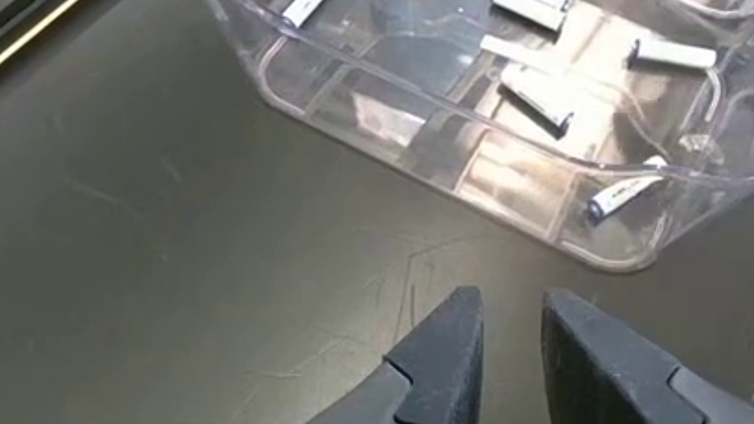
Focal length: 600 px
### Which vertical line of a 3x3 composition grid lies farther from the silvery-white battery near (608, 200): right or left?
left

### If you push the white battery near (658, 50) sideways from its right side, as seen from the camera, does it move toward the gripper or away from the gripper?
toward the gripper

